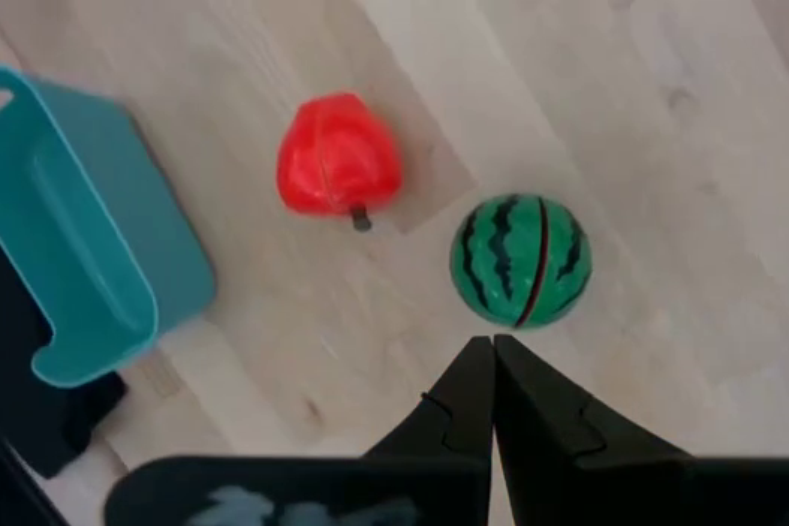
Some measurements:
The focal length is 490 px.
Question: is the red fruit at (339, 162) left of the jaws
(Y/N)
Answer: Y.

Question: Is the gripper going to be short of the dark green striped ball at (521, 264) even after moving 10 cm in the direction it points? (Y/N)
Answer: N.

Question: So how far away from us is the red fruit at (339, 162) in this picture?
Answer: 20.8 cm.

Question: Sideways, where's the dark green striped ball at (521, 264) compared to the fingertips?
Answer: 2.1 cm to the right.

Question: How much up-down offset separates the red fruit at (339, 162) from the TCP's approach line in the tool frame?
Answer: 2.6 cm up.

